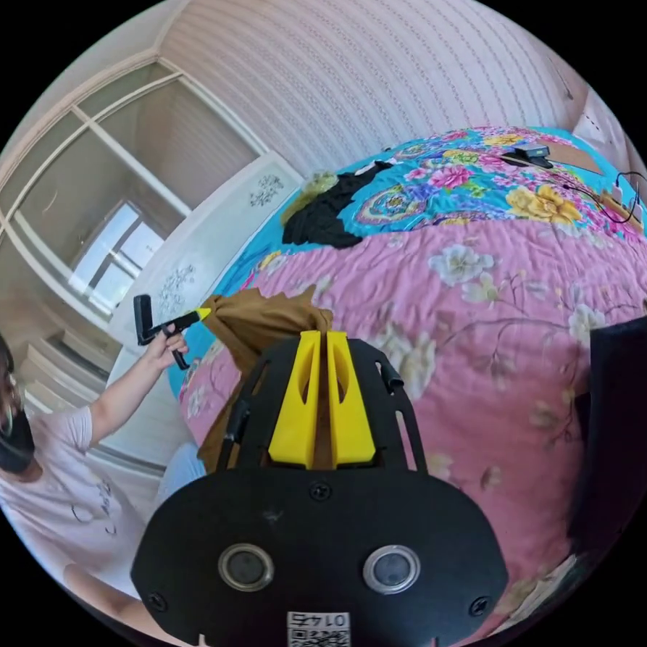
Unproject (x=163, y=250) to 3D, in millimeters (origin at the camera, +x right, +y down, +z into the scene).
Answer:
(-976, -457, 974)

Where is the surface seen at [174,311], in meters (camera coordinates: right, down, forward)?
(-0.905, -0.078, 1.041)

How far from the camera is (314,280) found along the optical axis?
57.9 centimetres

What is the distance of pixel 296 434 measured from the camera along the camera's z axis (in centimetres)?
6.3

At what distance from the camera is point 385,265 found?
0.443 m

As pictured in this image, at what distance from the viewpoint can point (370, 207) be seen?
67.5cm

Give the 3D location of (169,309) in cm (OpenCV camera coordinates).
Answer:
(-92.7, -9.5, 102.4)

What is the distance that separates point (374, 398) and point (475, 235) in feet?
1.529

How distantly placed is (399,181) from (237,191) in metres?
1.154

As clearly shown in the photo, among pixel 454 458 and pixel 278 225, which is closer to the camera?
pixel 454 458

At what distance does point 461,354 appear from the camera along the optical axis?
0.842 feet

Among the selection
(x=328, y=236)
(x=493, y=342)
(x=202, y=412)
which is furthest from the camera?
(x=328, y=236)

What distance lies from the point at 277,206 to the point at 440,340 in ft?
5.170

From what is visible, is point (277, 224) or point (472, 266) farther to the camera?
point (277, 224)

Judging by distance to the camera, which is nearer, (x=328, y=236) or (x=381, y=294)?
(x=381, y=294)

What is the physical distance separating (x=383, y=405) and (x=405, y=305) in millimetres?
318

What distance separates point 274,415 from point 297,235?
0.910 meters

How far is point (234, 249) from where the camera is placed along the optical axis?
1.265m

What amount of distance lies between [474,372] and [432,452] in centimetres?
12.4

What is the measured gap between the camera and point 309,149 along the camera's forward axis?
4.223 ft

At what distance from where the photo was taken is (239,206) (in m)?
1.258

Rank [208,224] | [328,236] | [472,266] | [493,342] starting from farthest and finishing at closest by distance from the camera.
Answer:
[208,224]
[328,236]
[472,266]
[493,342]

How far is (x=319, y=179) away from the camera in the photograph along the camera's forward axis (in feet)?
3.291
